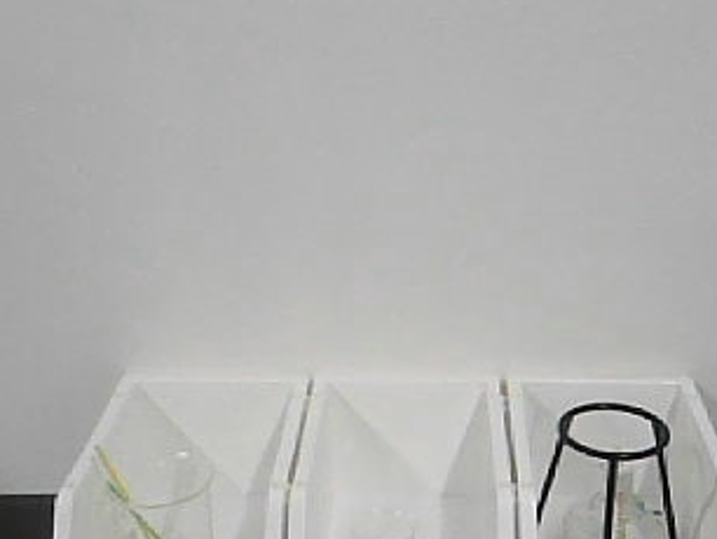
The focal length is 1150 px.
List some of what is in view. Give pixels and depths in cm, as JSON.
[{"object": "black wire tripod stand", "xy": [568, 444], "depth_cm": 95.5}, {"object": "clear glass erlenmeyer flask", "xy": [617, 537], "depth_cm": 87.0}, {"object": "clear glass beaker", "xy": [176, 486], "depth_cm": 97.1}]
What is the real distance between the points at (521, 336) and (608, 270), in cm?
8.8
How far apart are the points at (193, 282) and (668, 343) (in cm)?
38.7
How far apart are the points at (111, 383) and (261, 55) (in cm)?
29.8
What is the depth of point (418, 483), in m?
0.986
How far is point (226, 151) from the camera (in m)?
0.878
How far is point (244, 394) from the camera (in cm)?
95.0
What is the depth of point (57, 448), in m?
0.986
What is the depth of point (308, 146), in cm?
87.9
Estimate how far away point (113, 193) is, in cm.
89.0
